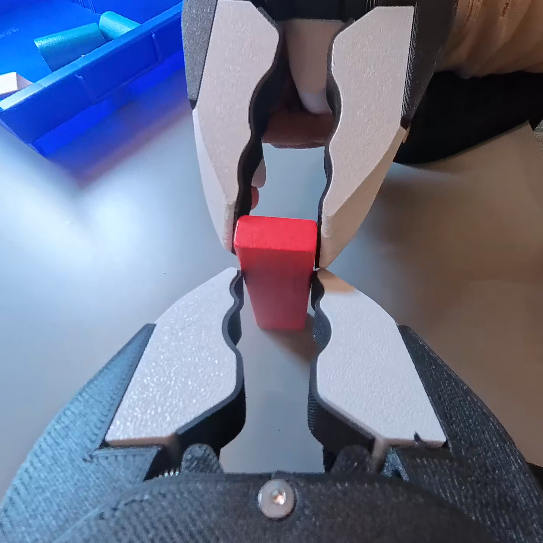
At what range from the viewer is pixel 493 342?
0.175 metres

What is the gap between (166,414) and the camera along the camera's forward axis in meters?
0.066

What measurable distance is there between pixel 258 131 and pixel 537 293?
20.1 cm

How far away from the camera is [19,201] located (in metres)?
0.251

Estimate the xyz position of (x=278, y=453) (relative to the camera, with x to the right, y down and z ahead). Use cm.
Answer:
(0.4, 9.6, 15.1)

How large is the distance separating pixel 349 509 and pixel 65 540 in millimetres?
43

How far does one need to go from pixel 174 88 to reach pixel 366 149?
286 millimetres

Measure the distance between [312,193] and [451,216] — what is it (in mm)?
105

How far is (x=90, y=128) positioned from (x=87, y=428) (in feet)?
1.020

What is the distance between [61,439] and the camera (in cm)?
6.1

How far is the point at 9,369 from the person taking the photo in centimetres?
18.2

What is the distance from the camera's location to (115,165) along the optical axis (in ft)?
0.878

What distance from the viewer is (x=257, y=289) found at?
0.140 metres

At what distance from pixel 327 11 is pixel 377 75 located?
0.042 m

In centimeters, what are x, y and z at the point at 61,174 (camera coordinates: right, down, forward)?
(-17.6, -8.0, 26.5)

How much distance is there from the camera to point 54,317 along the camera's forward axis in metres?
0.198

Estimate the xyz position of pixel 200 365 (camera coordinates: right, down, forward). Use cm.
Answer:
(-1.8, 2.5, 7.8)

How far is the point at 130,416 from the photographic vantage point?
6.5 cm
